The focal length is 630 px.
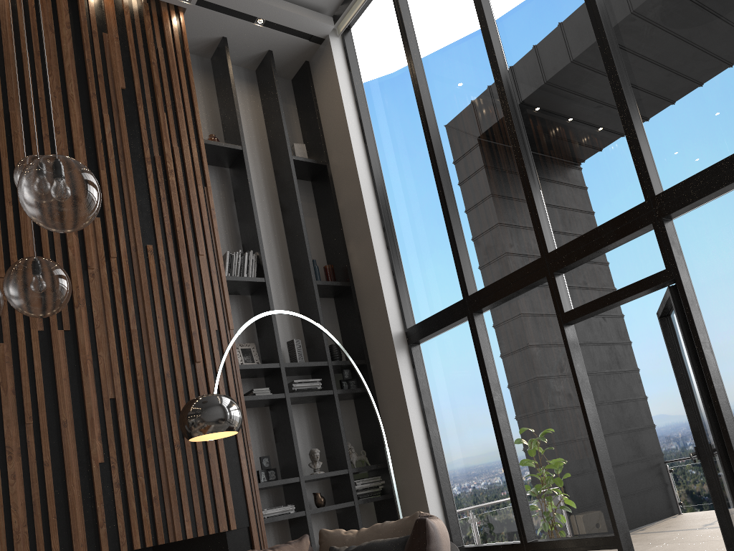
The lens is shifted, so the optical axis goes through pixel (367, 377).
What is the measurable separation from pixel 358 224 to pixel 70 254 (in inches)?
107

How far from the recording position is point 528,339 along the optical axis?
4.93m

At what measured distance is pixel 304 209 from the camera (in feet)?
21.9

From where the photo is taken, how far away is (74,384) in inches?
175

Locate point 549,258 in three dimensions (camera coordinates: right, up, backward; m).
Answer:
(1.34, 0.87, -4.61)

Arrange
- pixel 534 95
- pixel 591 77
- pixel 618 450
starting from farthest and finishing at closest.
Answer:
1. pixel 618 450
2. pixel 534 95
3. pixel 591 77

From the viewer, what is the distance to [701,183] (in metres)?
3.71

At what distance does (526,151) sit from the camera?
4.81 m

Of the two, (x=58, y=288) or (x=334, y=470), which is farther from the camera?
(x=334, y=470)

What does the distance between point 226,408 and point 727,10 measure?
365 centimetres

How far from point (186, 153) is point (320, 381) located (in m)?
2.32

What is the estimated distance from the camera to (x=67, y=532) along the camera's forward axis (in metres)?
4.17

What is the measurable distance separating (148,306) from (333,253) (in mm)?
2270

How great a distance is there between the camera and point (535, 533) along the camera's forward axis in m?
4.96

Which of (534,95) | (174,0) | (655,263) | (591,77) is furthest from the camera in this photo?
(174,0)

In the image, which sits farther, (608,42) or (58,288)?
(608,42)

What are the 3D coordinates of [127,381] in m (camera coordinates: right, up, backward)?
(-1.77, -0.03, -4.63)

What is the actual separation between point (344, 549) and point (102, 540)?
1689 millimetres

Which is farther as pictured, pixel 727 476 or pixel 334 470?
pixel 334 470

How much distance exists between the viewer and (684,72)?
3866mm

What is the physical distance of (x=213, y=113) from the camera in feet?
20.8

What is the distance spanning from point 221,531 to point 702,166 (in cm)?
408

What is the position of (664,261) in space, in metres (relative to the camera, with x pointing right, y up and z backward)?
(1.86, 0.72, -3.91)
